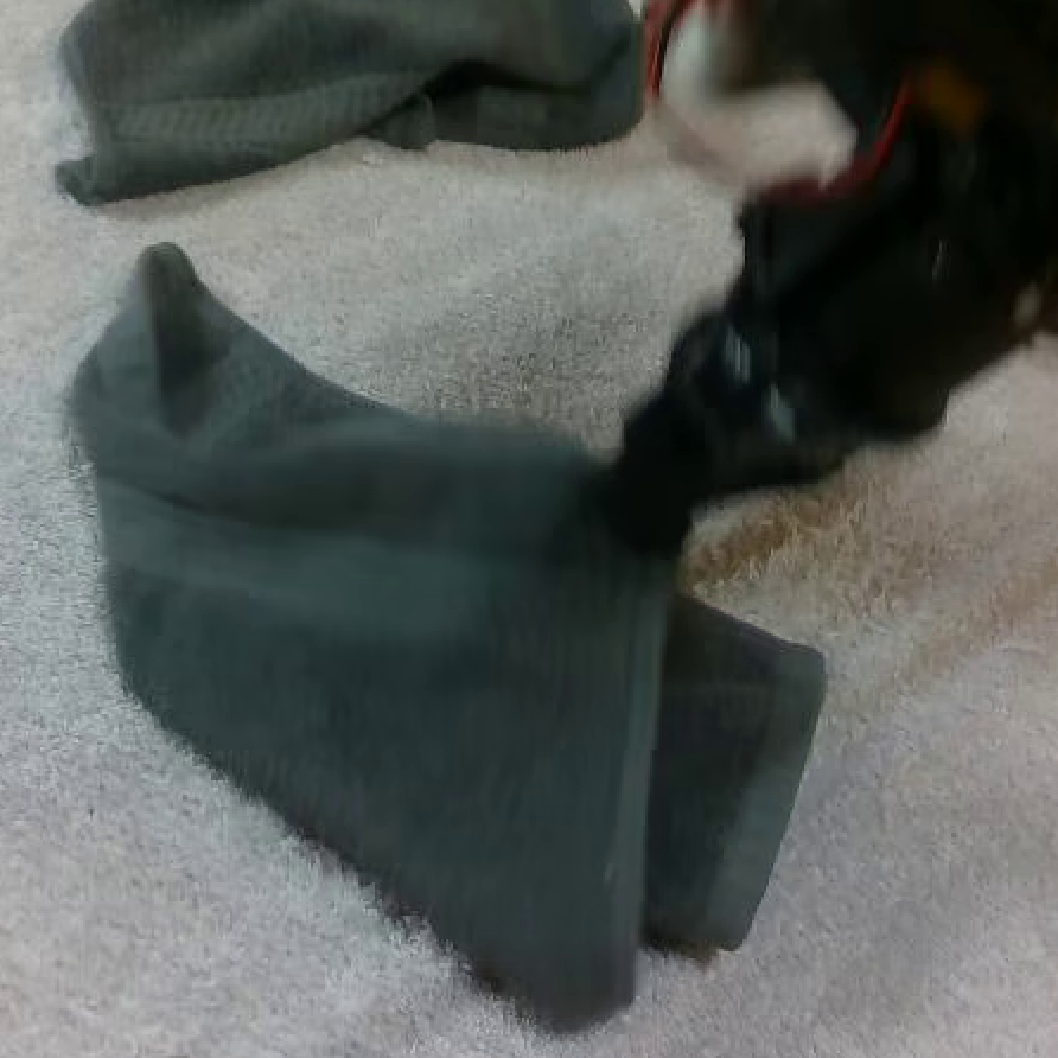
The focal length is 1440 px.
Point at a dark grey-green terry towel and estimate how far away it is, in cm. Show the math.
Pixel: (380, 613)
Edge pixels: (83, 365), (762, 890)
Size in the image = sqrt((762 - 83)^2 + (890 - 365)^2) = 858 px
Real size ≈ 23.2 cm
Depth = focal length * real size / size in the image = 1440 * 23.2 / 858 = 38.9 cm
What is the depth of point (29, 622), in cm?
35.3
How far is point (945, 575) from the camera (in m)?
0.45
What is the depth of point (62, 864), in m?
0.33
